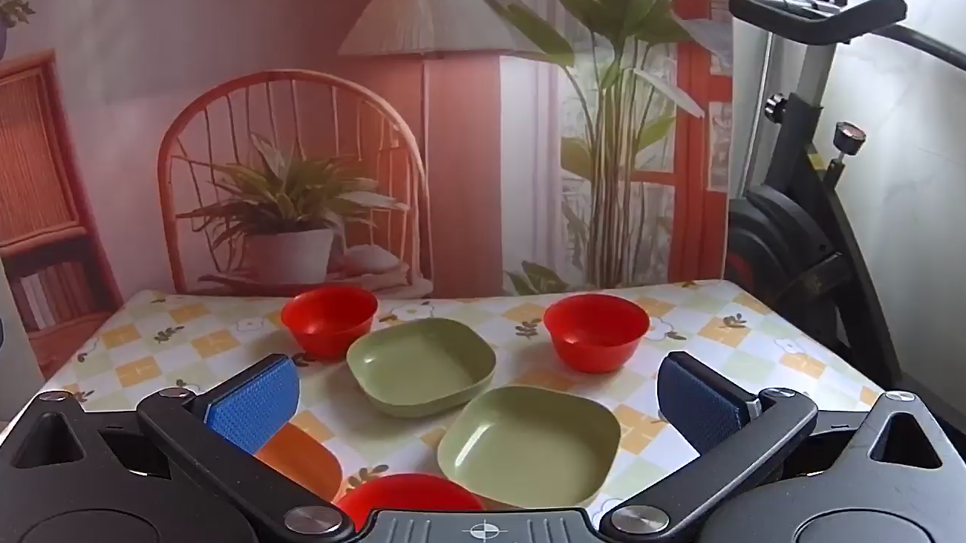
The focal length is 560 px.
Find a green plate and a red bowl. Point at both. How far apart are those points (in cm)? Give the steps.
Green plate: pixel (422, 366), depth ≈ 60.4 cm
Red bowl: pixel (600, 319), depth ≈ 65.3 cm
Difference across the image ≈ 21.3 cm
Depth difference = 65.3 − 60.4 = 4.9 cm
Total distance = √(difference across the image² + depth difference²) = √(21.3² + 4.9²) = 21.9 cm
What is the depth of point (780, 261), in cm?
89.7
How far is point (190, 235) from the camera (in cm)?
80.1
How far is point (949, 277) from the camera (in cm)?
77.5
